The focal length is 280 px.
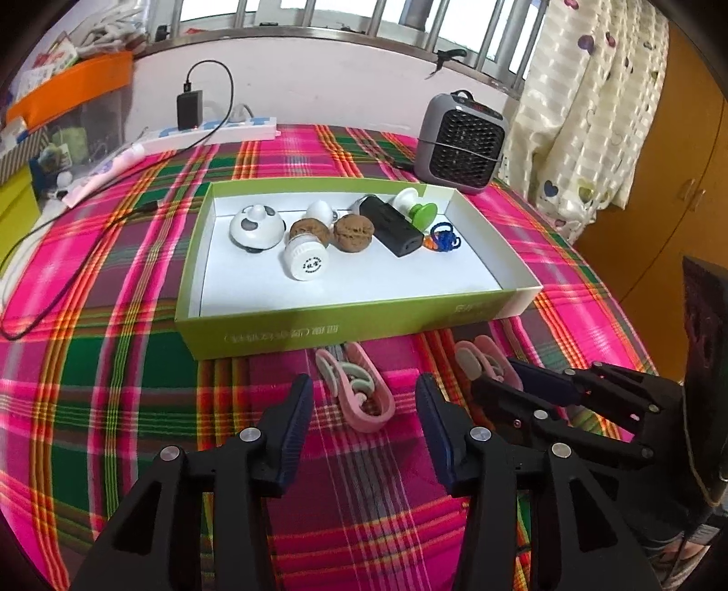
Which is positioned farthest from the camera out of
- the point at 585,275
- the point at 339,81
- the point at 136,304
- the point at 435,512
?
the point at 339,81

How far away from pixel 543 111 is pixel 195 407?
875mm

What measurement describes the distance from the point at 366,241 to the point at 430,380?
129mm

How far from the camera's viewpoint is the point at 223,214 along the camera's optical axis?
0.214 metres

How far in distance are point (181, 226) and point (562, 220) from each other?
930 mm

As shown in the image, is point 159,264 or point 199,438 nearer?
point 199,438

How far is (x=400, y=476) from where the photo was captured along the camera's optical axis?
11.9cm

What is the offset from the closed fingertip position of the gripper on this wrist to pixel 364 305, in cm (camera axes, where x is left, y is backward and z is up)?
(0.0, -0.5, 3.7)

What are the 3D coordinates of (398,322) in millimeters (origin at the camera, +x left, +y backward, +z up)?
(-20, -158, -7)

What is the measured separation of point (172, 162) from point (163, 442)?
0.369 m

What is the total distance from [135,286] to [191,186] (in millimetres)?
153

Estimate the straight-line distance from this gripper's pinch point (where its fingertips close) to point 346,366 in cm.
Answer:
2.0

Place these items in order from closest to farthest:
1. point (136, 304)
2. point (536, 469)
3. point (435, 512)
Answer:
point (536, 469), point (435, 512), point (136, 304)

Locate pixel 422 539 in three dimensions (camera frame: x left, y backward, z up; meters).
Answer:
(-0.028, -0.098, -0.110)

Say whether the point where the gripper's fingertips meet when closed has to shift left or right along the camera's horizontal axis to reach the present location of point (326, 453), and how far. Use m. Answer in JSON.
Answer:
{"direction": "left", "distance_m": 0.018}

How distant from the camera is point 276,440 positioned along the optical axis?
7.5 cm

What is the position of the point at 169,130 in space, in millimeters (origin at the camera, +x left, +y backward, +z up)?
(334, -318, 307)

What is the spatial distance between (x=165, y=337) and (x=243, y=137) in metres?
0.363

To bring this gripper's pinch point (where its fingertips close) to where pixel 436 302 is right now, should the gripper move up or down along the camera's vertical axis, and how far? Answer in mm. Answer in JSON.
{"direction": "up", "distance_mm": 39}

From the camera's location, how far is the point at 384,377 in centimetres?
15.4

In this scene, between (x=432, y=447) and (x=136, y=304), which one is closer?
(x=432, y=447)

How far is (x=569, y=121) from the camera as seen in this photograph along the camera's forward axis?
0.461m

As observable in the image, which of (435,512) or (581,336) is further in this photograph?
(581,336)

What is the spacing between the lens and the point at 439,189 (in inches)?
10.33

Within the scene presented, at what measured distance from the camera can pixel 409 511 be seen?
0.353ft

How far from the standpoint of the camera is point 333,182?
0.744 feet

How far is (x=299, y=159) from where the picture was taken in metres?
0.324
